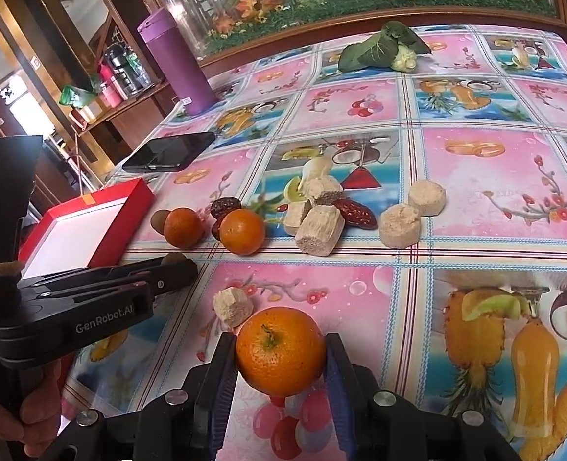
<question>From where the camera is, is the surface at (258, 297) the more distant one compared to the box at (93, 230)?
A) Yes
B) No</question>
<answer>B</answer>
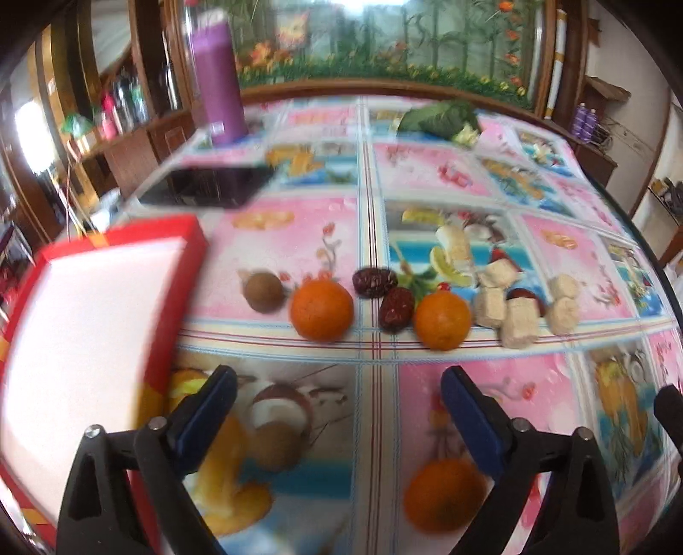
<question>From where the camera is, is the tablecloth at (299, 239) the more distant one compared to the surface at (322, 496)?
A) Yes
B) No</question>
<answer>A</answer>
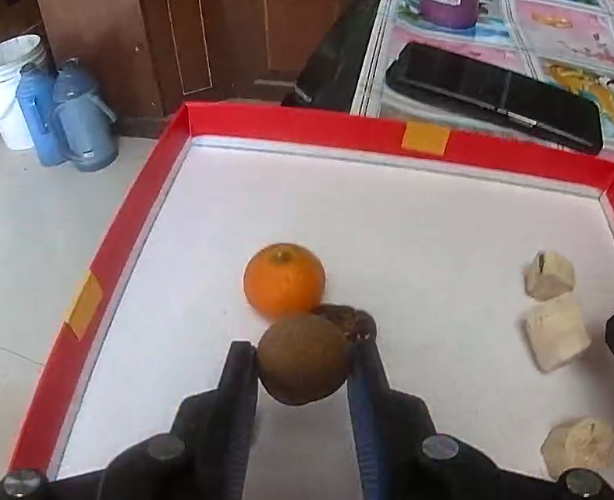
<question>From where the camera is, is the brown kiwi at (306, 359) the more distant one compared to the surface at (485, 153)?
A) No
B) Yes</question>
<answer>A</answer>
